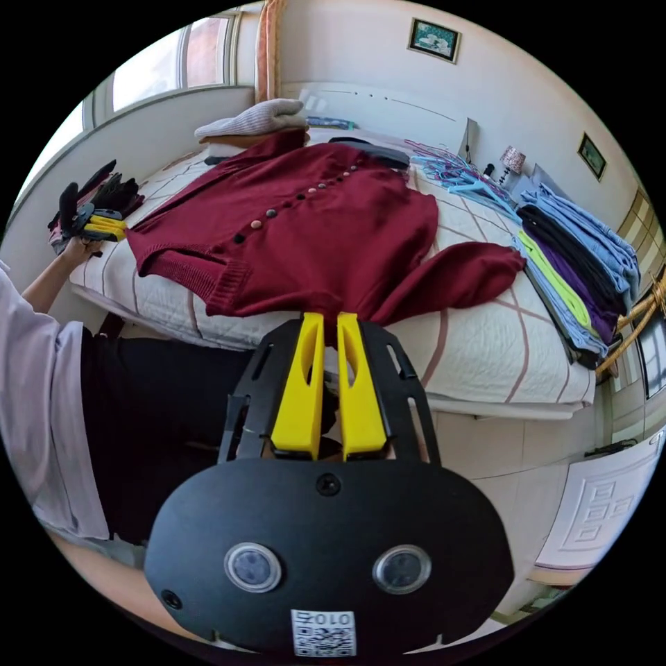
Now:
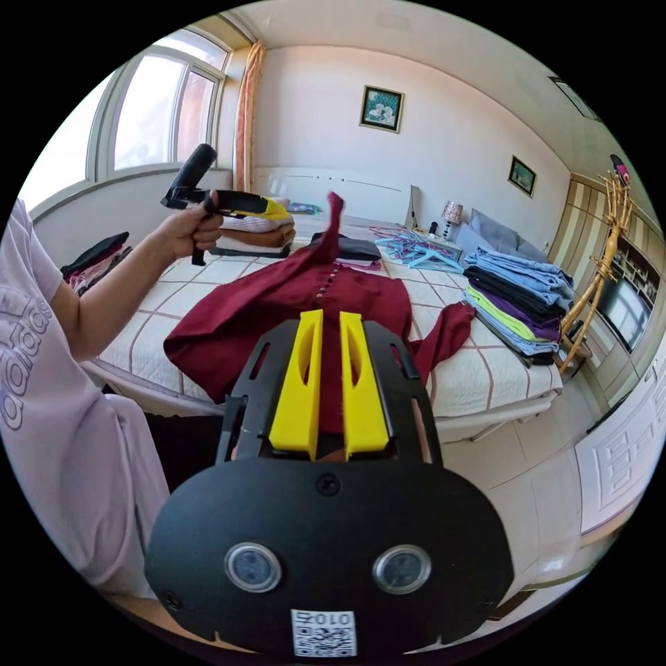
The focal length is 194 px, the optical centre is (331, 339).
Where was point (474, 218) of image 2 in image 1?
[536, 174]
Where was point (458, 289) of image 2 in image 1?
[507, 233]
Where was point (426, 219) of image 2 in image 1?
[482, 158]
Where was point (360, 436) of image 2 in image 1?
on the gripper
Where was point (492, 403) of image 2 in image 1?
[517, 396]
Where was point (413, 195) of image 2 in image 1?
[469, 128]
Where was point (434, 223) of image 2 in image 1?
[491, 165]
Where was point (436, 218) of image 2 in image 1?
[494, 160]
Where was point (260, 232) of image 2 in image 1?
[257, 133]
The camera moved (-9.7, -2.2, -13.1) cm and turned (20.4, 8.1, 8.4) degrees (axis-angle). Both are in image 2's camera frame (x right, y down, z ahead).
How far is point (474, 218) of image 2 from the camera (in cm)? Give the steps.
Match in image 1: (536, 174)
Lens distortion: too large to triangulate
Depth by eye ~ 170.5 cm
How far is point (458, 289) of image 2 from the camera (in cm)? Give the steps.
Match in image 1: (507, 233)
Lens distortion: too large to triangulate
Depth by eye ~ 71.1 cm
